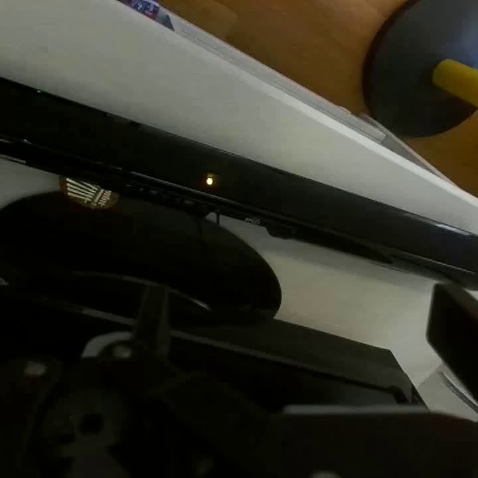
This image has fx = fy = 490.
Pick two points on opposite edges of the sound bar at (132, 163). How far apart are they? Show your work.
Actual size ≈ 7.6 cm
Edges: (122, 193), (145, 125)
Apparent size = √((145 - 122)² + (193 - 125)²) = 72 px
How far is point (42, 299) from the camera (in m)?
0.510
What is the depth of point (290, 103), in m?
0.560
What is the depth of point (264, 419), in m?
0.085
